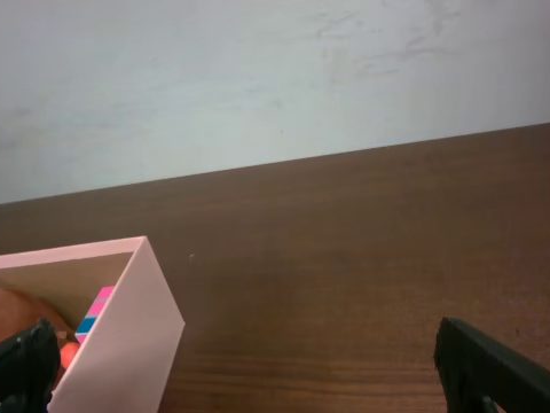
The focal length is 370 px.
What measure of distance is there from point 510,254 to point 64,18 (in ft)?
2.113

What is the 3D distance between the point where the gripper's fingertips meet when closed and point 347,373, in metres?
0.206

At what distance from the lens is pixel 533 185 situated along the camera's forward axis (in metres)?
0.432

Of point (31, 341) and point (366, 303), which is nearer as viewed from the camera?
point (31, 341)

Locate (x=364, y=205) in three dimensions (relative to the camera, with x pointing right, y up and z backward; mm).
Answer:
(105, 1, -456)

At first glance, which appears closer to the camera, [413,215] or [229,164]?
[413,215]

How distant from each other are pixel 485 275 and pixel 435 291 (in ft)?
0.147

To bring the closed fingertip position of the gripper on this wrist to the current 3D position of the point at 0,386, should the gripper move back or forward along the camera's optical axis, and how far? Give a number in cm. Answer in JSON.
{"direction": "back", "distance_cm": 2.6}

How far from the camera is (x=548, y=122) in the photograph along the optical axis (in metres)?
0.548

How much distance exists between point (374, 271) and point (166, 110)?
0.416 meters

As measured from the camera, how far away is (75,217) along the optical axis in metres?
0.580

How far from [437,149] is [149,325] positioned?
1.482 feet

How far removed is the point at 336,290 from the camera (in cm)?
34.4

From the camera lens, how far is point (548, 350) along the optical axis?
10.44 inches

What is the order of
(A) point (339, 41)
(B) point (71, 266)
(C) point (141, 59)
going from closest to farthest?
1. (B) point (71, 266)
2. (A) point (339, 41)
3. (C) point (141, 59)

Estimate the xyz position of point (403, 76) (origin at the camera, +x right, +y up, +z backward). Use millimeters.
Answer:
(177, 180, -533)

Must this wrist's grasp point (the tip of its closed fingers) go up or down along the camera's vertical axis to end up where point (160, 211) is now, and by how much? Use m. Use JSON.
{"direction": "up", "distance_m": 0.027}

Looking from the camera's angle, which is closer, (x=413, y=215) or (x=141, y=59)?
(x=413, y=215)

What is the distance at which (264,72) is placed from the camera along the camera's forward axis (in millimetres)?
547

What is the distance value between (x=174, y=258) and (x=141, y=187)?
0.827 feet

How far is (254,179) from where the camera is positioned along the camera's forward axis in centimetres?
57.5

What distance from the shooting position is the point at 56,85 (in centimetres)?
58.4

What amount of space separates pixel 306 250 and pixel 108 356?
0.231 metres

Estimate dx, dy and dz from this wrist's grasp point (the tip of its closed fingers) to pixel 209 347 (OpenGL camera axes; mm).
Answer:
(-46, -85, -218)

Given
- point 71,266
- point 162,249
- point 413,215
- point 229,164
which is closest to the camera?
point 71,266

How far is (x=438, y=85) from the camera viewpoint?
535 mm

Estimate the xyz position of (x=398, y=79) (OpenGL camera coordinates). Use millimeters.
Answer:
(170, 177, -536)
